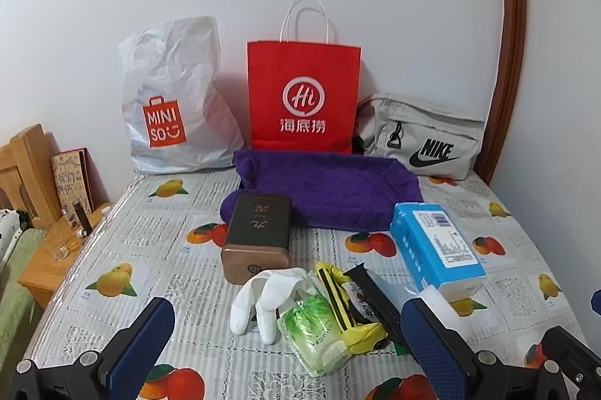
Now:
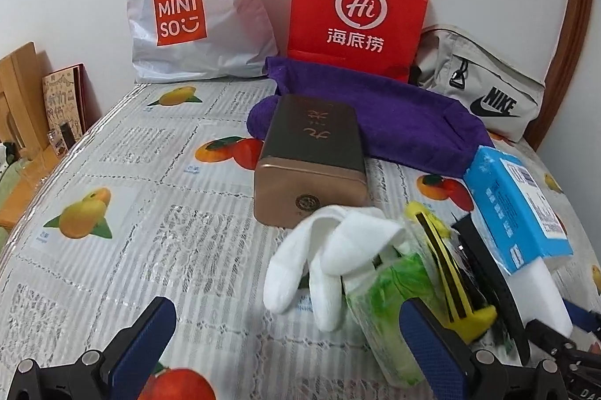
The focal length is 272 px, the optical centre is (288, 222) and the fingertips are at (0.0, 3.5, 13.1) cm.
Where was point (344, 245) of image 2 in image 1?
[269, 292]
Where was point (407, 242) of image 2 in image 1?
[313, 287]
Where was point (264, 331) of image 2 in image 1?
[232, 345]
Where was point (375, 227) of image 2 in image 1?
[285, 282]
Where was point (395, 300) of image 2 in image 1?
[302, 322]
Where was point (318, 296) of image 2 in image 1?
[261, 323]
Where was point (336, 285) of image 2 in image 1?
[272, 316]
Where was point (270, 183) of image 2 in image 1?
[231, 260]
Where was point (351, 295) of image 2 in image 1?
[278, 321]
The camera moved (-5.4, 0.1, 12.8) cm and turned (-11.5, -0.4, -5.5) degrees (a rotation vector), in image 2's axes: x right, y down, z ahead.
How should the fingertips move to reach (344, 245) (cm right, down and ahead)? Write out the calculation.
Match in image 1: (269, 292)
Lens distortion: small
Corrected for the turn = (269, 292) rotated by (11.5, 0.4, 5.5) degrees = (268, 234)
Disparity in x = 268 - 344 = -76 px
Pixels from centre = 268 - 288 = -20 px
Depth = (focal length * move right - pixels from centre * move ahead) / disparity = (272 * (-5.4) - (-20) * 12.8) / (-76) = (-1468.8 - (-256)) / (-76) = -1212.8 / (-76) = 16.0 cm
Right of the camera = (x - centre x) * depth / focal length = (344 - 288) * 16.0 / 272 = 3.3 cm
Down from the camera = (y - centre y) * depth / focal length = (245 - 222) * 16.0 / 272 = 1.4 cm
Offset = (right, down, depth) - fingertips = (3.3, 1.4, 16.0) - (0.0, 3.5, 13.1) = (3.3, -2.1, 2.9) cm
Between the fingers? no
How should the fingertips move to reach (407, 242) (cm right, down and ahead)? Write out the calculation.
Match in image 1: (313, 287)
Lens distortion: too large to triangulate
Estimated depth ~ 16.1 cm
Right of the camera ~ 7.6 cm
Down from the camera ~ 1.3 cm
Offset = (right, down, depth) - fingertips = (7.6, 1.3, 16.1) - (0.0, 3.5, 13.1) = (7.6, -2.2, 3.0) cm
Between the fingers? no
